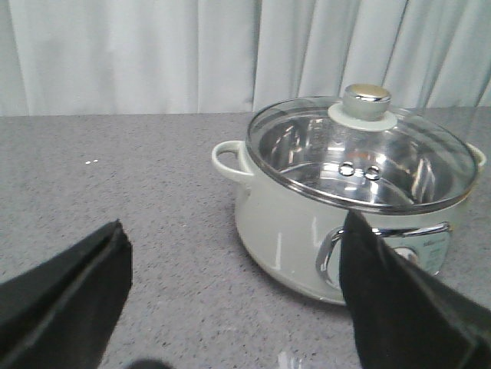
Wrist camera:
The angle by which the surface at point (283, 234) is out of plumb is 4°.
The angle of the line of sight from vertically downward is 55°.
